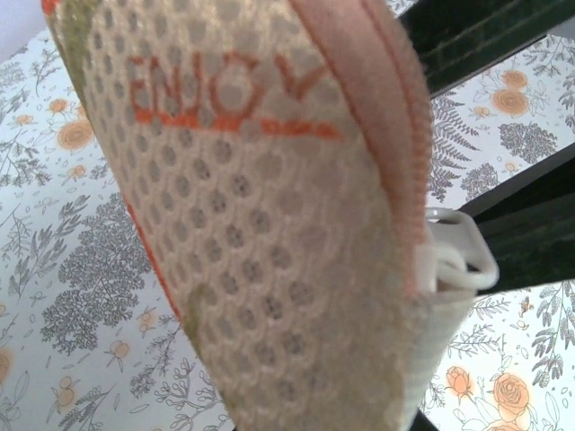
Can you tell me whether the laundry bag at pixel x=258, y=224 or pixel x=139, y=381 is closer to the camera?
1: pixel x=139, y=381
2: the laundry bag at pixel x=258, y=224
2

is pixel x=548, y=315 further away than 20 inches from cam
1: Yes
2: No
2

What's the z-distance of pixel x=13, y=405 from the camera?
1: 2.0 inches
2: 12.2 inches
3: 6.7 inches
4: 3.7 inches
2

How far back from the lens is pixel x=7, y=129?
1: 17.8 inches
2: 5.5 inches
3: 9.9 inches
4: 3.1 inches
1

